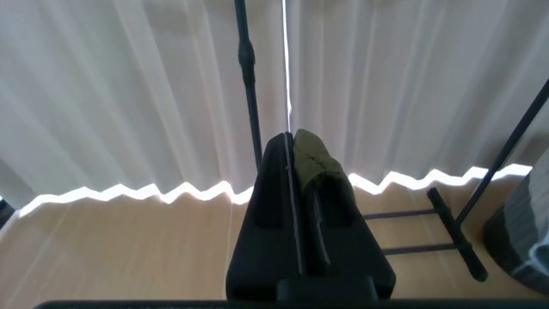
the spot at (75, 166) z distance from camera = 121.4 centimeters
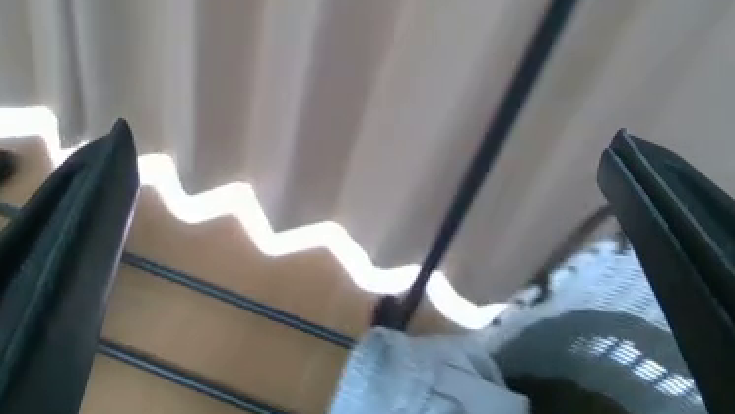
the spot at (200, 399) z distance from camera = 85.6 centimeters
